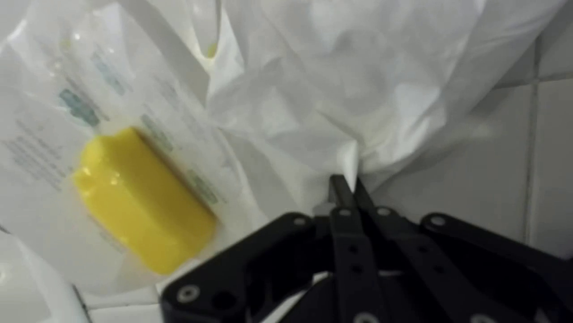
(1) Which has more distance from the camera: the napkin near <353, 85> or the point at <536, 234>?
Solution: the point at <536, 234>
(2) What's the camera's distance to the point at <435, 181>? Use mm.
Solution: 174 millimetres
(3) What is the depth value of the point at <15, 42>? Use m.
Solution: 0.168 metres
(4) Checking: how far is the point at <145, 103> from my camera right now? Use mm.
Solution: 162 millimetres
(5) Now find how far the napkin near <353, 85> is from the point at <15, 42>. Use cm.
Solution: 17.2 centimetres
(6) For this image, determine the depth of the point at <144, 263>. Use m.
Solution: 0.168 metres
